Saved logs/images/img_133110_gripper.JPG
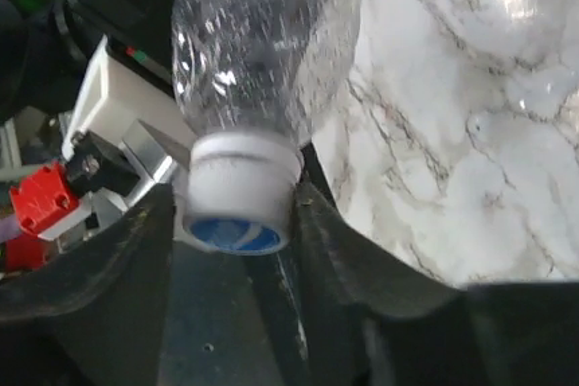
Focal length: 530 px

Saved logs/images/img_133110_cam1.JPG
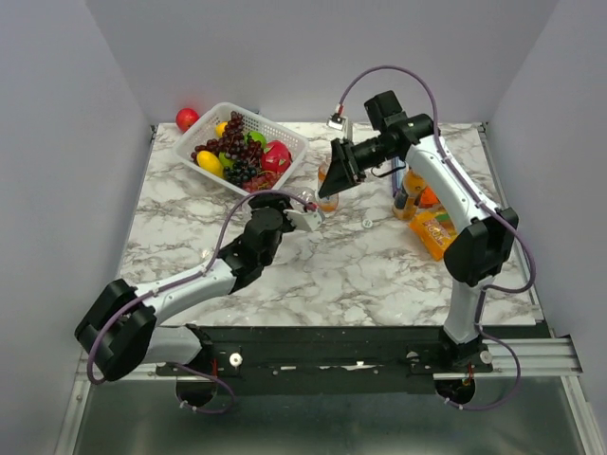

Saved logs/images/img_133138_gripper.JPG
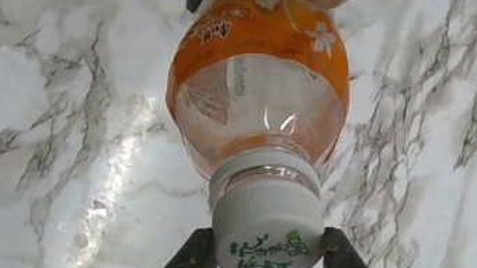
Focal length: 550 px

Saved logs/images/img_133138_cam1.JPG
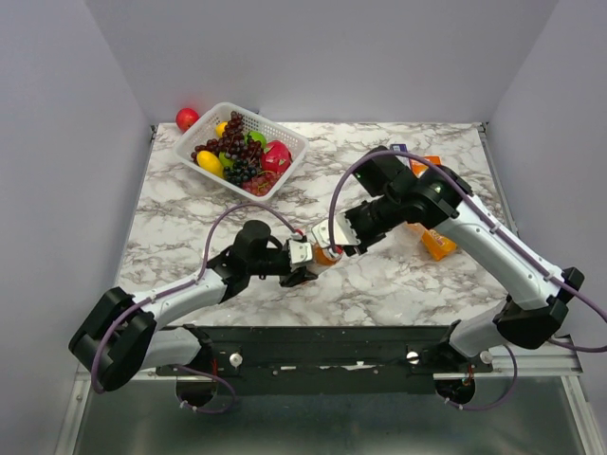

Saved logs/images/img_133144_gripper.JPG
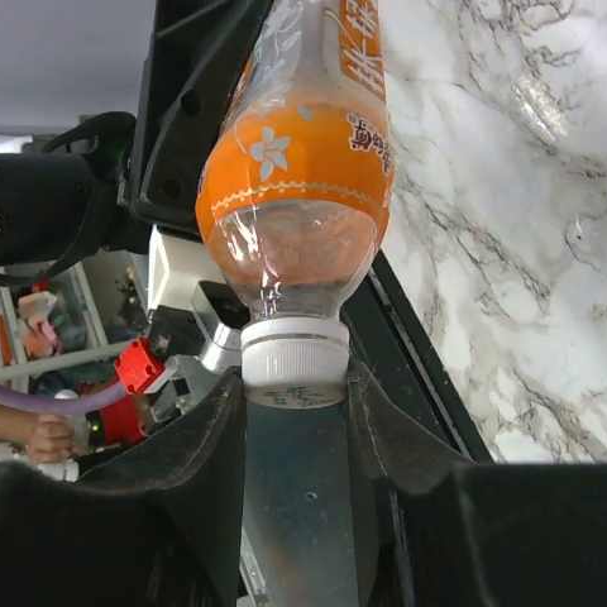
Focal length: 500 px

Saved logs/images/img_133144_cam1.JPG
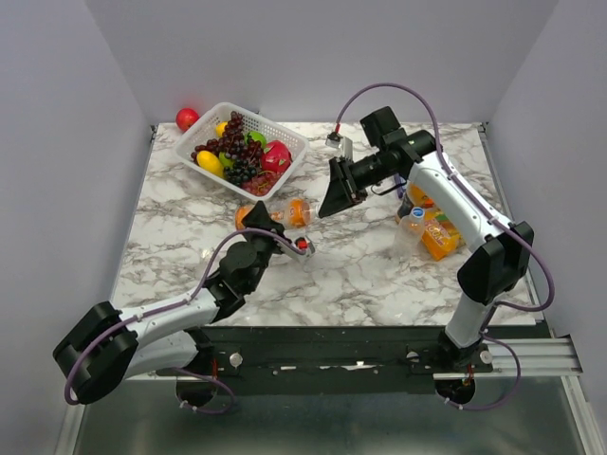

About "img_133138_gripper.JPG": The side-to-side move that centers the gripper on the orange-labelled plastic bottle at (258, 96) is 0.004 m left.
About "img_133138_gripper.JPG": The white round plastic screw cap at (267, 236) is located 0.011 m from the end effector's fingertips.
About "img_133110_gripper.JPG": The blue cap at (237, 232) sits 0.014 m from the gripper's fingertips.
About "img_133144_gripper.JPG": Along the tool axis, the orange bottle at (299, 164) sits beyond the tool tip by 0.026 m.
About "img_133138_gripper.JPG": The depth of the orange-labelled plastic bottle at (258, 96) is 0.158 m.
